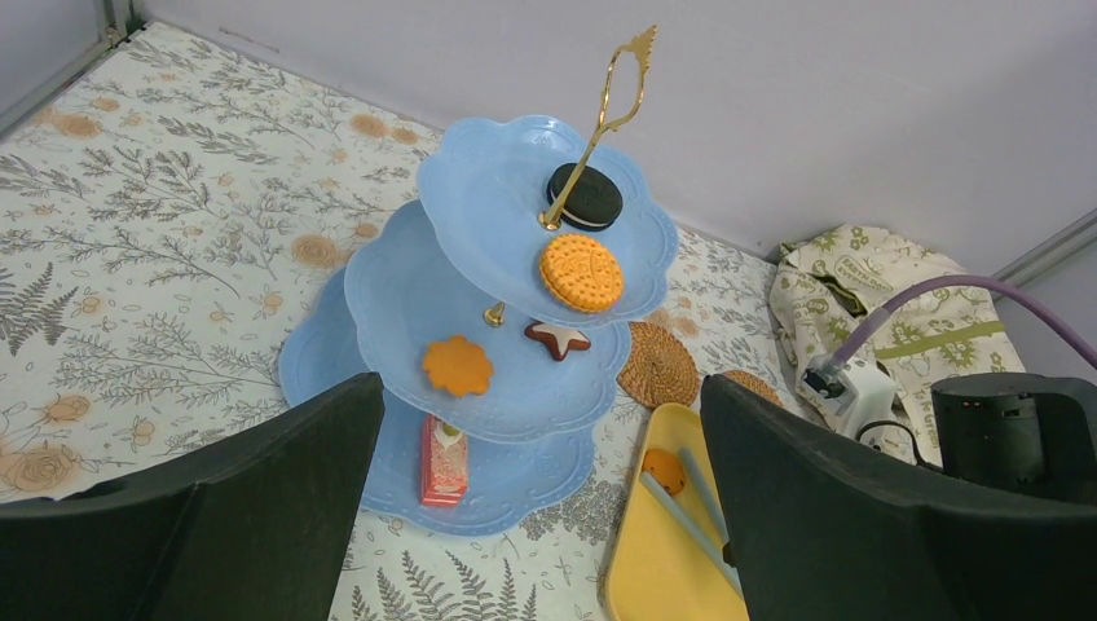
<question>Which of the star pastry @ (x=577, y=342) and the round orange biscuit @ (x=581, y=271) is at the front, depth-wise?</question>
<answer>the round orange biscuit</answer>
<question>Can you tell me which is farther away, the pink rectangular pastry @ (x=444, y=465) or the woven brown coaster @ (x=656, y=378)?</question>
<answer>the woven brown coaster</answer>
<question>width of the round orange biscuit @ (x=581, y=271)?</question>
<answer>4.7 cm</answer>
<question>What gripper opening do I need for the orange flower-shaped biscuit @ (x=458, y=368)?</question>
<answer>4.1 cm</answer>
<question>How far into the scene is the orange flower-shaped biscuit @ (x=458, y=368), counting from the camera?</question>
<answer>34.2 cm</answer>
